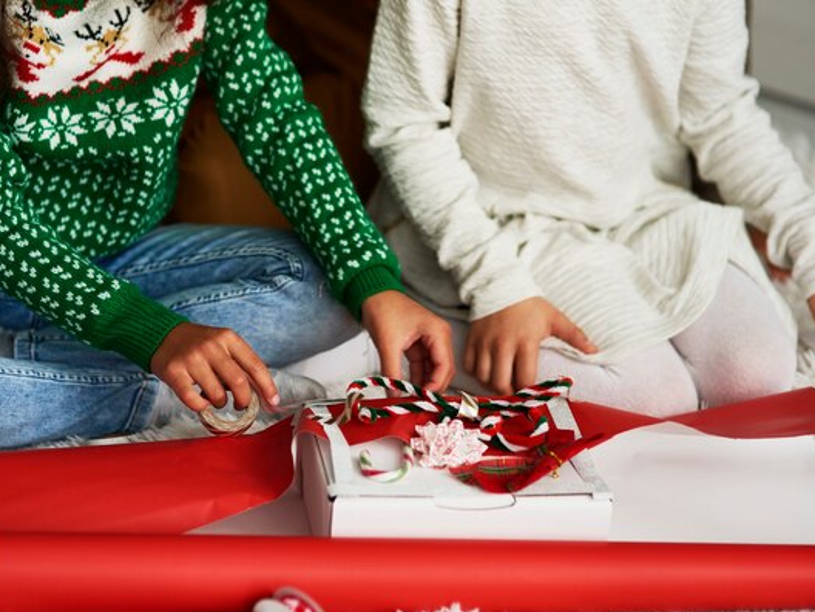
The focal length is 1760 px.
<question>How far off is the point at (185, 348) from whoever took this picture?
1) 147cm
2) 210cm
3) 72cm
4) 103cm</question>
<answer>1</answer>
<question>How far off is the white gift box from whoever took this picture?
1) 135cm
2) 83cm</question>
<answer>1</answer>
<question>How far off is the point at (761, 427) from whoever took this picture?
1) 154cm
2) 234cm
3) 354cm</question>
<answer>1</answer>
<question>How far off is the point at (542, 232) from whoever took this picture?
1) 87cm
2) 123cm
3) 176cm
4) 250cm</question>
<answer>3</answer>
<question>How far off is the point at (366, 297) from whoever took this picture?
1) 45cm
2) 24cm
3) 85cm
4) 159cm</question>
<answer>4</answer>
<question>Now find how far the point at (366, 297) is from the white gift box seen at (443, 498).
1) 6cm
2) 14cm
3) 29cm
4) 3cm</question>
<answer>3</answer>
